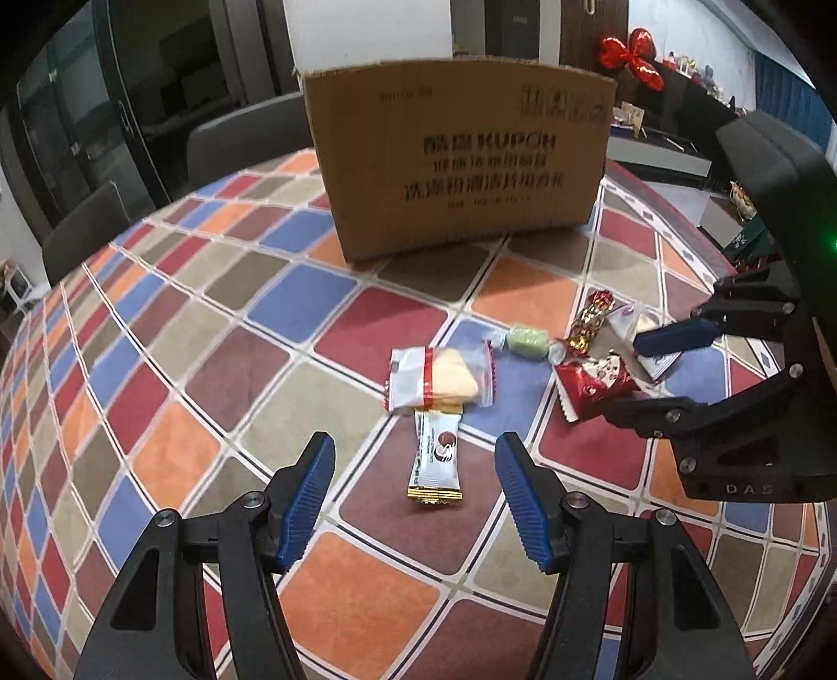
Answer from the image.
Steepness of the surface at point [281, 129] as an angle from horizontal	64°
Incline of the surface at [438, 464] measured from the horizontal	7°
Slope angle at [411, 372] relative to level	21°
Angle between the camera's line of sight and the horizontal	53°
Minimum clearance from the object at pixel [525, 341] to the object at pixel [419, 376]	0.012m
